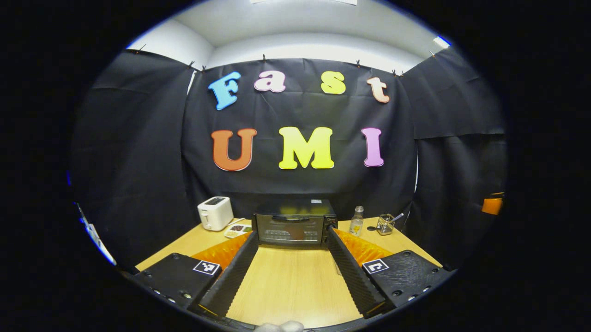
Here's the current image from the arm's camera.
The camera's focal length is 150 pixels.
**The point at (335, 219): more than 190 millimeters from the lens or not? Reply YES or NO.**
YES.

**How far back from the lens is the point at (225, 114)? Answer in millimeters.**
Roughly 836 millimeters from the viewpoint.

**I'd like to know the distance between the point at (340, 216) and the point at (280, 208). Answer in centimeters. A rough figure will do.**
approx 49 centimeters

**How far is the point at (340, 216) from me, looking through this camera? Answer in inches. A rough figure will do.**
It's about 34 inches away.

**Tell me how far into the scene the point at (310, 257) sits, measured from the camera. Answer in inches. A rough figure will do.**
Estimated at 19 inches.

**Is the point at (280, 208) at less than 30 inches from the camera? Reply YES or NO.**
YES.

